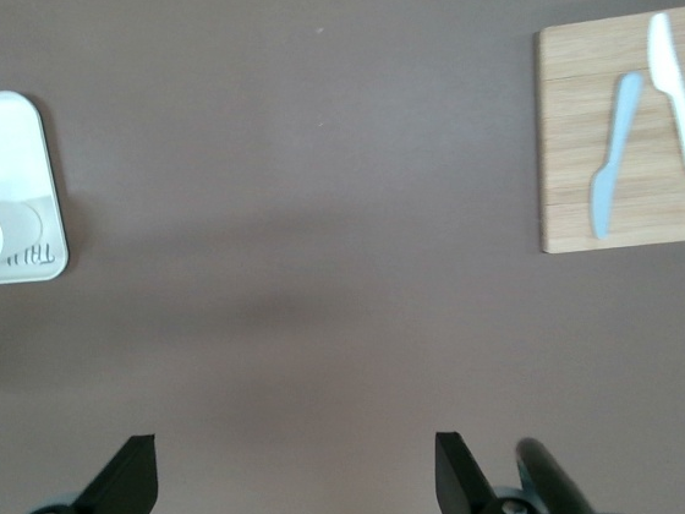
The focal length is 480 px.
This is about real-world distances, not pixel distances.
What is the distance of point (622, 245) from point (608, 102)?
6.16 inches

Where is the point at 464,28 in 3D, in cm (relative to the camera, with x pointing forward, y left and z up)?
(51.1, -12.9, 24.3)

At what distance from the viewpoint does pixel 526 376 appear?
579 millimetres

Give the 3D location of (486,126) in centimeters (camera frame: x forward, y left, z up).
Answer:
(52.8, -15.8, 14.3)

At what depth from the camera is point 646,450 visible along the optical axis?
1.942 ft

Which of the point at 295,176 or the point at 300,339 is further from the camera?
the point at 300,339

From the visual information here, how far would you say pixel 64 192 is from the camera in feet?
1.82

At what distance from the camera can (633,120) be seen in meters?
0.51

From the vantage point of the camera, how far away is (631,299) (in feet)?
1.83

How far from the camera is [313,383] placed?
590 mm

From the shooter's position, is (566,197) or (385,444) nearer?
(566,197)

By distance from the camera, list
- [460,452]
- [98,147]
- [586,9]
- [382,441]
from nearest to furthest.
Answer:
[460,452] → [586,9] → [98,147] → [382,441]

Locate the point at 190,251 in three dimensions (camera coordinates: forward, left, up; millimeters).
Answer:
(564, 184, 7)

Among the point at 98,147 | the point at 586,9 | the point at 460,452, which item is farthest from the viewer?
the point at 98,147

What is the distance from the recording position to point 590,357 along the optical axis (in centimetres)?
57.3

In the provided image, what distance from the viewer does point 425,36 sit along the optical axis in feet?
1.69

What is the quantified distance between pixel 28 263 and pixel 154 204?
0.586ft

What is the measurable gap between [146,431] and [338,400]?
260 millimetres

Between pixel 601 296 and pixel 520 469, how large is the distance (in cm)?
50.8

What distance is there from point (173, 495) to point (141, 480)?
583mm

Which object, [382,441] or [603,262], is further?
[382,441]

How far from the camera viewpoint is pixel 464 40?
51.3 cm

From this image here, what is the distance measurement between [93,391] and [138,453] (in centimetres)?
55.4
